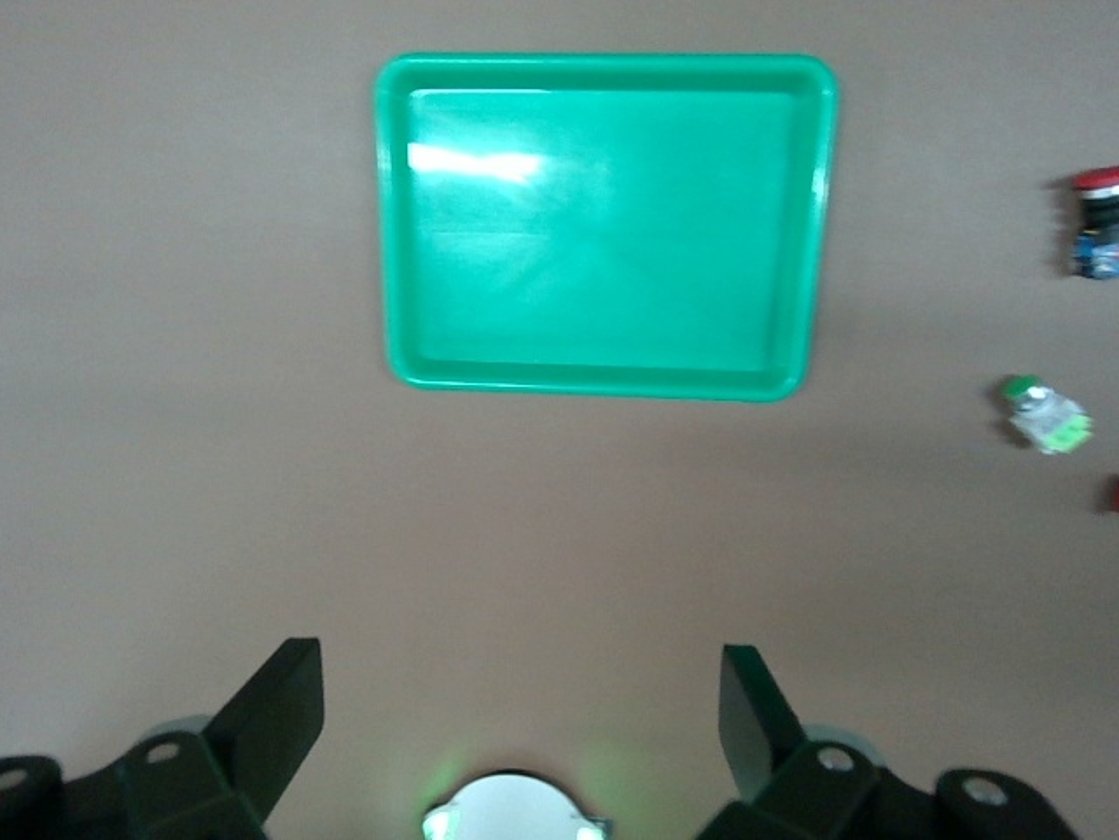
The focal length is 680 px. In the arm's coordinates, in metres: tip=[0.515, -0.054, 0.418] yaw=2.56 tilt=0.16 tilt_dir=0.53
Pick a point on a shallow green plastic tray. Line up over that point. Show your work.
Shallow green plastic tray: pixel (604, 219)
Where the gripper would land: (588, 388)
Gap right in the picture ≈ 0.013 m
Gap up in the picture ≈ 0.133 m
Picture right, in the arm's axes = (cos(yaw), sin(yaw)) = (cos(2.56), sin(2.56)) = (-0.836, 0.549)
Picture up, in the arm's axes = (-sin(yaw), cos(yaw)) = (-0.549, -0.836)
Move = gap right × picture right + gap up × picture up = 0.013 × (-0.836, 0.549) + 0.133 × (-0.549, -0.836) = (-0.084, -0.104) m
New position = tip + move = (0.515, -0.054) + (-0.084, -0.104) = (0.431, -0.158) m
Length of the move = √((-0.084)² + (-0.104)²) = 0.134 m
Lined up to begin with (within 0.02 m)? 0.134 ≥ 0.02, so no
